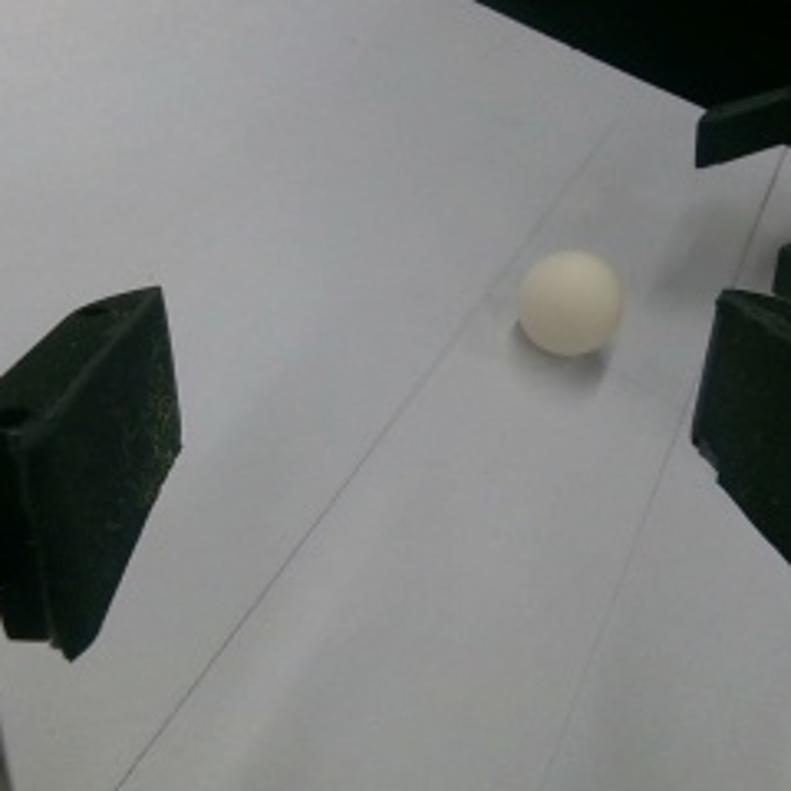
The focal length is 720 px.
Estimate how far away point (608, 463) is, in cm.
26.0
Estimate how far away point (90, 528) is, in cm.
8.1
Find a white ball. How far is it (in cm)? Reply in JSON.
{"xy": [568, 291], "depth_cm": 26.0}
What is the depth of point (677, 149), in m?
0.41
